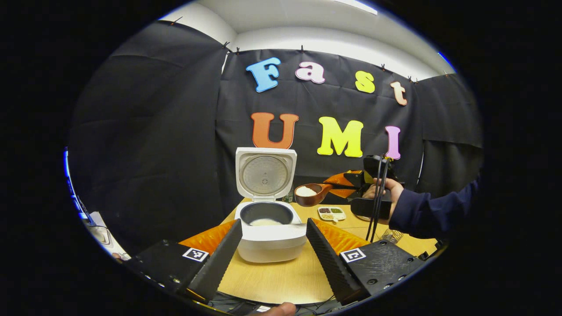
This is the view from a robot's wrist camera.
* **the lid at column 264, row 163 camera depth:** 0.50 m
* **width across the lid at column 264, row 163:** 0.21 m
